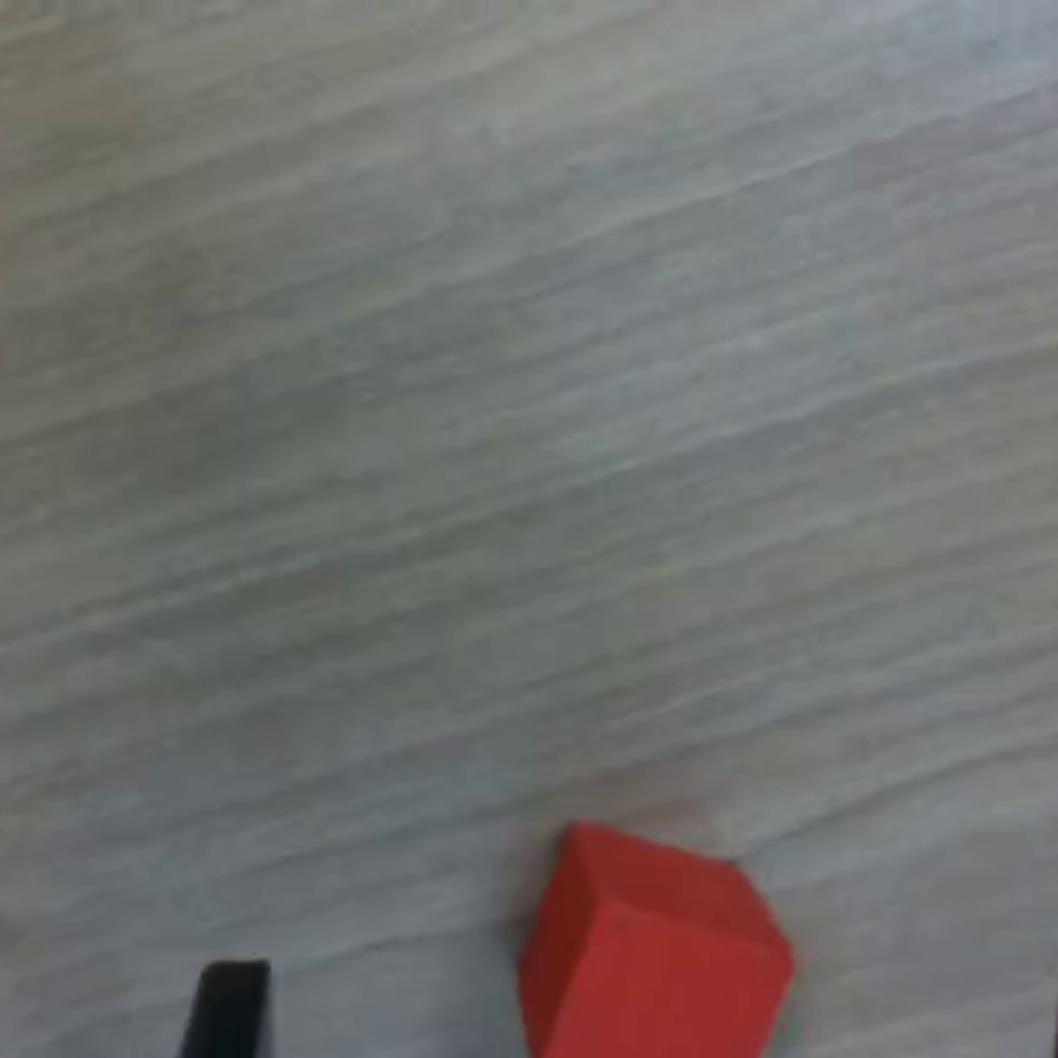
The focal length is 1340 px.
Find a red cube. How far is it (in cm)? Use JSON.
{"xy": [657, 957], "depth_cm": 16.4}
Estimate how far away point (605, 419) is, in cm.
17.5
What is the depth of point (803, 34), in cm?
16.6
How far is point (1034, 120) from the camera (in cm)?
16.8
